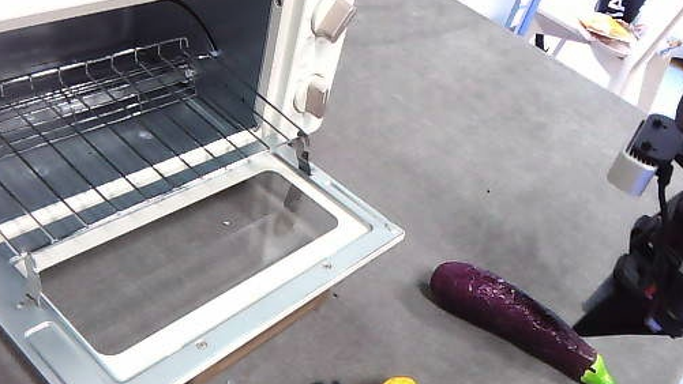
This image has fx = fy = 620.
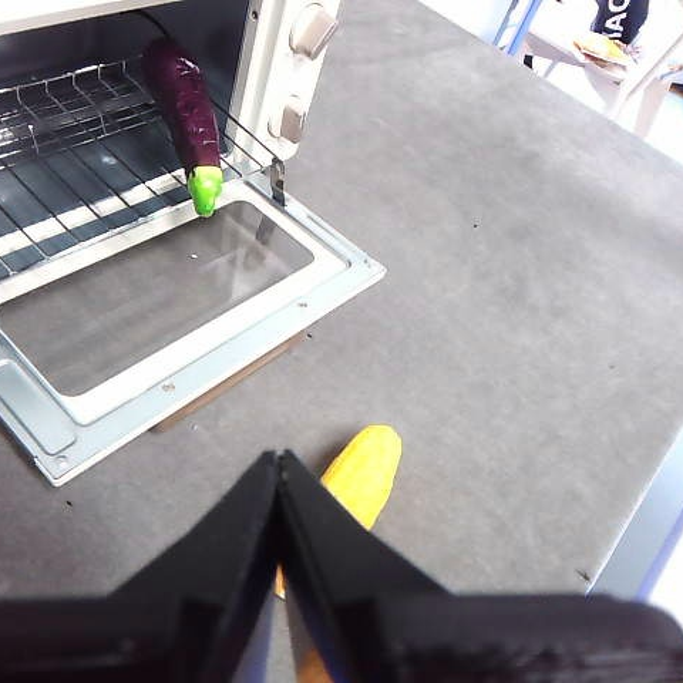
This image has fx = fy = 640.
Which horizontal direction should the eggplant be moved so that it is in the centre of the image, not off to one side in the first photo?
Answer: left
